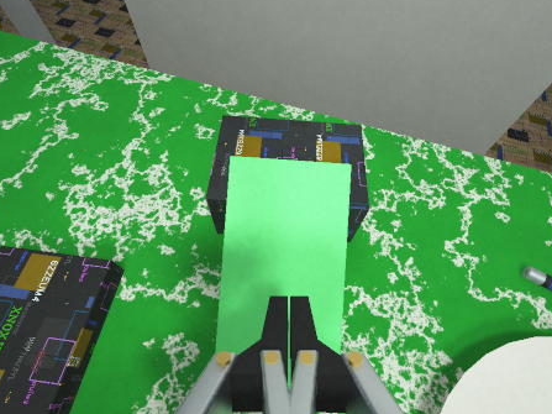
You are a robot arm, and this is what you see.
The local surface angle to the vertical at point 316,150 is 90 deg.
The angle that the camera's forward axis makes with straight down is 27 deg.
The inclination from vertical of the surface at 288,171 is 61 deg.
